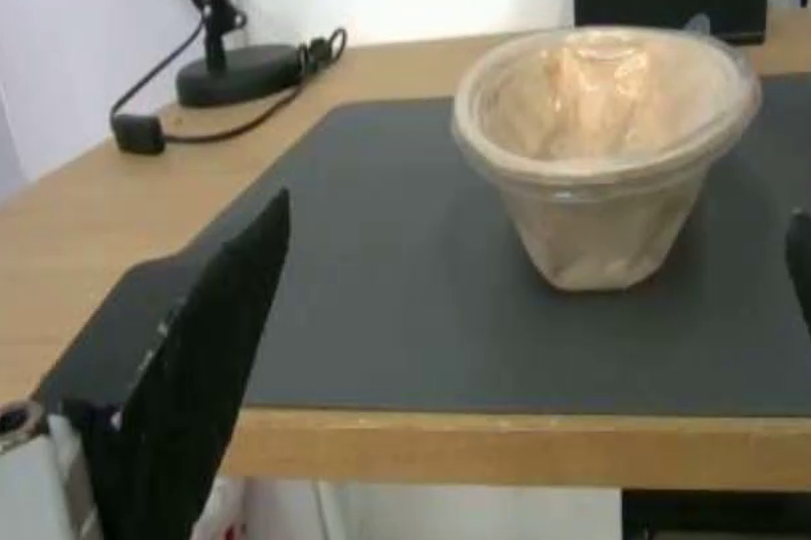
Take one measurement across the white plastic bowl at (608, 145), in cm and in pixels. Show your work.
Real size ≈ 13.8 cm
Edge pixels: (476, 64), (695, 200)
Size in the image = √((695 − 476)² + (200 − 64)²) = 258 px
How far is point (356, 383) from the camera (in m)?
0.296
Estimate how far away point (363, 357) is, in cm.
30.9
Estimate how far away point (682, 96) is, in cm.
38.1
